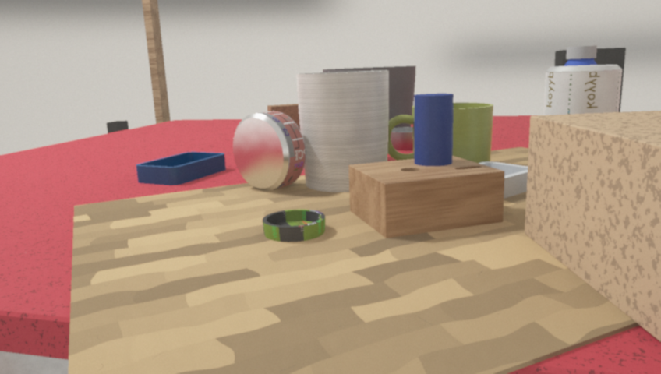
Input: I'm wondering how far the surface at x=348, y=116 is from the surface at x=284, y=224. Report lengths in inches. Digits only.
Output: 6
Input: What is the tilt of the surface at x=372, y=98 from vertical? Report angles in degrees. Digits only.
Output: 1
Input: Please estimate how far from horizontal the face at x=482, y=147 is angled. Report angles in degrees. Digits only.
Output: 89
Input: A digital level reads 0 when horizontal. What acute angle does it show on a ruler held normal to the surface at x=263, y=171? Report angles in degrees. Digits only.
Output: 0
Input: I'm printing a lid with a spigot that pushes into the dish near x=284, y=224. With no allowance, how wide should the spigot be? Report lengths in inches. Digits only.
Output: 2
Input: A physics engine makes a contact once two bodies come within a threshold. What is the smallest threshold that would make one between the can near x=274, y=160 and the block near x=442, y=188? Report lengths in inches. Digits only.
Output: 4
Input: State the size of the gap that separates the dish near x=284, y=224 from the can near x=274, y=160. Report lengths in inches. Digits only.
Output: 4
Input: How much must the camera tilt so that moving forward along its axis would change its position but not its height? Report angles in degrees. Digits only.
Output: 13
